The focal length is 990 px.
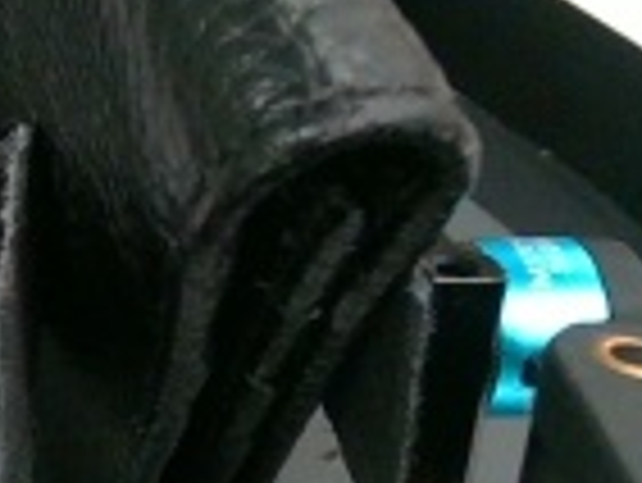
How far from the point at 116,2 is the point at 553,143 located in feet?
0.425

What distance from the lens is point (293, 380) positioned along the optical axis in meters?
0.091

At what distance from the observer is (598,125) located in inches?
7.64

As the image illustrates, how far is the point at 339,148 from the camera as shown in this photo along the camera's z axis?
71mm

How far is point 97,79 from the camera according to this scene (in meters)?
0.088

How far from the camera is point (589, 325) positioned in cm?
8.5

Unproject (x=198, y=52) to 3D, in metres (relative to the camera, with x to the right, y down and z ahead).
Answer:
(-0.009, -0.014, 0.076)

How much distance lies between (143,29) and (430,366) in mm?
37

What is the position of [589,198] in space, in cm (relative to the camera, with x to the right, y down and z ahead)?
(4.7, -0.8, 19.8)

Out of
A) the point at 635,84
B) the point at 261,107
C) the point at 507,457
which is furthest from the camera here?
the point at 635,84

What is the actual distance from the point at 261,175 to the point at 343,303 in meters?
0.019

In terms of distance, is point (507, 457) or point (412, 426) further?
point (507, 457)

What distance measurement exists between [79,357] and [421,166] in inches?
1.61

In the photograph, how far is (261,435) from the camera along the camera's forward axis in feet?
0.312

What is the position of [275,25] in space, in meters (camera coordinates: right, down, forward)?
(-0.004, -0.016, 0.074)

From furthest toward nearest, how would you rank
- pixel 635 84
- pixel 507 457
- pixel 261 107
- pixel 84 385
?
pixel 635 84 → pixel 507 457 → pixel 84 385 → pixel 261 107

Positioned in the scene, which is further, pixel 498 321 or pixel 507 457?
pixel 507 457

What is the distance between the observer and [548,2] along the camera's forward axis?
18.9 cm

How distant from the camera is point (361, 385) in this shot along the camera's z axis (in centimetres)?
9.4

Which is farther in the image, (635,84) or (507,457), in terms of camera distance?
(635,84)

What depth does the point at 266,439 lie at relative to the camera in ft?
0.313

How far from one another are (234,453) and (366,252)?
0.083 feet
